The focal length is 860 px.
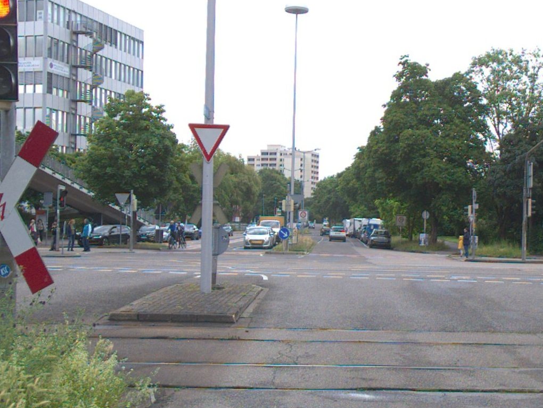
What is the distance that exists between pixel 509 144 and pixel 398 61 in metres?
11.1

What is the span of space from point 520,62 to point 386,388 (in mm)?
62118

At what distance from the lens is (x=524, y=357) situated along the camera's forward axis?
10.2 meters

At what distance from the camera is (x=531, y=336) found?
12.4m

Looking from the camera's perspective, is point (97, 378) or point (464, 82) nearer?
point (97, 378)

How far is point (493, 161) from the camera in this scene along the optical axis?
66.1 m

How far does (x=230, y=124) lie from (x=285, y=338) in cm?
645

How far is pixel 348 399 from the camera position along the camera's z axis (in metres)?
7.51

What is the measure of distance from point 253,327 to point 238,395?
5.27 m

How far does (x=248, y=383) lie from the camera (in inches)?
331

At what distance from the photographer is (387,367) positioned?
951 cm

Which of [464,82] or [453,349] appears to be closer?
[453,349]

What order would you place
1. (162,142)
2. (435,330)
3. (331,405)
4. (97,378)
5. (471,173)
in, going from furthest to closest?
(471,173), (162,142), (435,330), (331,405), (97,378)

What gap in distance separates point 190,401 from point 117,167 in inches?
1776

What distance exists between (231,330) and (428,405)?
18.3ft

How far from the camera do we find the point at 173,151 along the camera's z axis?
5182 cm

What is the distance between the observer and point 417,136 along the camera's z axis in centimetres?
6421

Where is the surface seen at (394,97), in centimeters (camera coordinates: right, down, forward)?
(973, -799, 6748)

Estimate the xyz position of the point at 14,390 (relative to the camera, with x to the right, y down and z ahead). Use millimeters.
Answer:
(-1609, 1114, 5467)

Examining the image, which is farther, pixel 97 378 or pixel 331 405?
pixel 331 405

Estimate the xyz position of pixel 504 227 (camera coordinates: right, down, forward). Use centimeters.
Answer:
(1891, 181, 6891)

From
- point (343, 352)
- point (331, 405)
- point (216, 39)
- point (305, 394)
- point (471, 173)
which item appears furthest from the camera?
point (471, 173)

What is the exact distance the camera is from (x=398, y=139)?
65.0m
